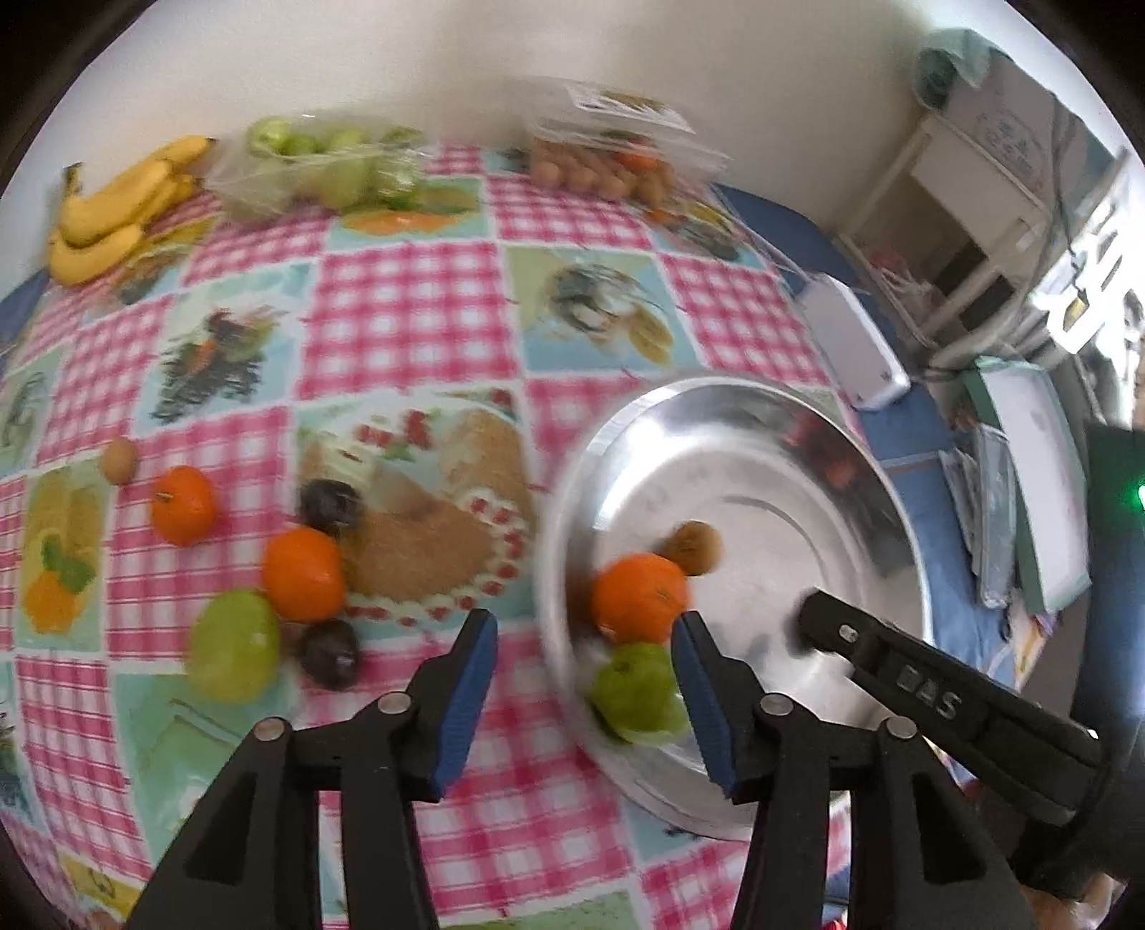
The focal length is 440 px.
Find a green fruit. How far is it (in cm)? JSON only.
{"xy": [634, 692], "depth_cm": 14.0}
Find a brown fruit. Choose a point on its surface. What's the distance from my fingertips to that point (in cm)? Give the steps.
Where the fingertips would meet: pixel (579, 617), depth ≈ 13.1 cm
Brown fruit: pixel (693, 547), depth ≈ 18.9 cm
Ahead = object depth − fingertip depth = 18.9 − 13.1 = 5.8 cm
Right of the fingertips ≈ 5.0 cm
Down from the fingertips ≈ -1.5 cm
Straight-line distance = √(ahead² + right² + down²) = √(5.8² + 5.0² + (-1.5)²) = 7.8 cm
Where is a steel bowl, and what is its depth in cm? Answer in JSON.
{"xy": [733, 453], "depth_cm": 24.2}
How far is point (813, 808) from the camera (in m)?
0.048
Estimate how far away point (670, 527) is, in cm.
21.6
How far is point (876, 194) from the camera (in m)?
0.400
